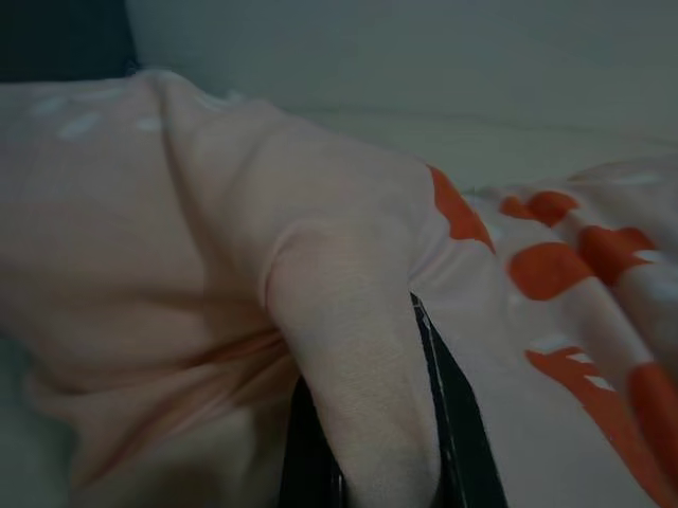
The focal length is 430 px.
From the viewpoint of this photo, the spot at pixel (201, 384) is 0.112 meters away.
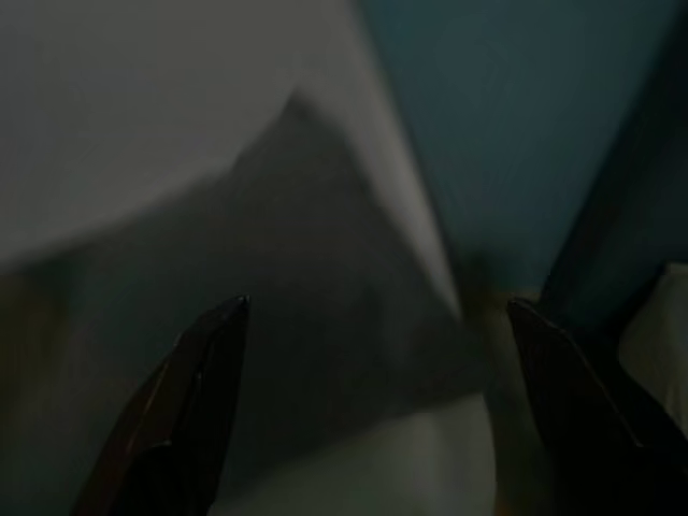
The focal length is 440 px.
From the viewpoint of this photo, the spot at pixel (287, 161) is 0.351 meters away.
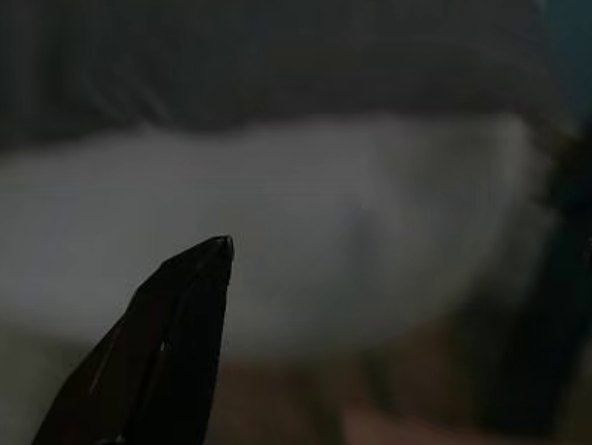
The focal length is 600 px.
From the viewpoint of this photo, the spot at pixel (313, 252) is 0.288 meters away.
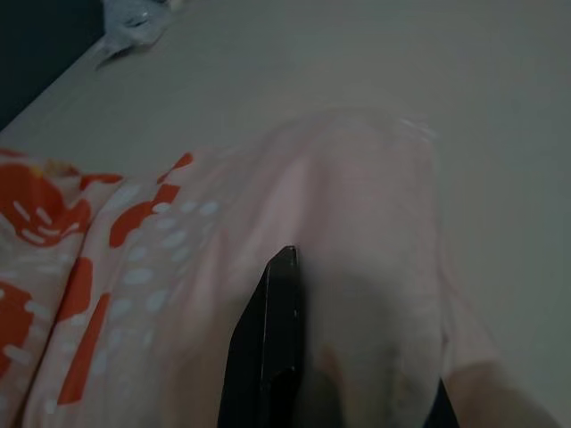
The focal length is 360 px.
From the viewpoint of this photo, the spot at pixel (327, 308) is 0.085 meters away.
